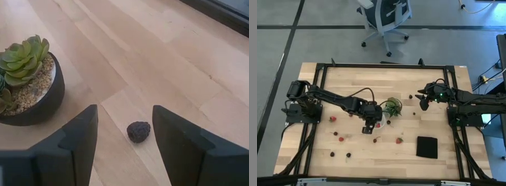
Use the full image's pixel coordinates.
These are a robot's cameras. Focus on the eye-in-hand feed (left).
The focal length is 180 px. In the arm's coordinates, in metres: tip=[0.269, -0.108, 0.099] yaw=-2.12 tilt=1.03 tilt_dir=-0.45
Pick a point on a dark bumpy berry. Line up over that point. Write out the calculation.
Dark bumpy berry: pixel (138, 131)
Going straight down, the gripper lands at: (136, 164)
Gap right in the picture ≈ 0.005 m
Gap up in the picture ≈ 0.031 m
Picture right, in the arm's axes = (cos(yaw), sin(yaw)) = (cos(-2.12), sin(-2.12)) = (-0.522, -0.853)
Picture up, in the arm's axes = (-sin(yaw), cos(yaw)) = (0.853, -0.522)
Move = gap right × picture right + gap up × picture up = 0.005 × (-0.522, -0.853) + 0.031 × (0.853, -0.522) = (0.024, -0.020) m
Target = tip + move = (0.269, -0.108) + (0.024, -0.020) = (0.293, -0.128) m
Distance to move = √(0.024² + (-0.020)²) = 0.031 m
Lined up before moving (within 0.02 m)? 0.031 ≥ 0.02, so no
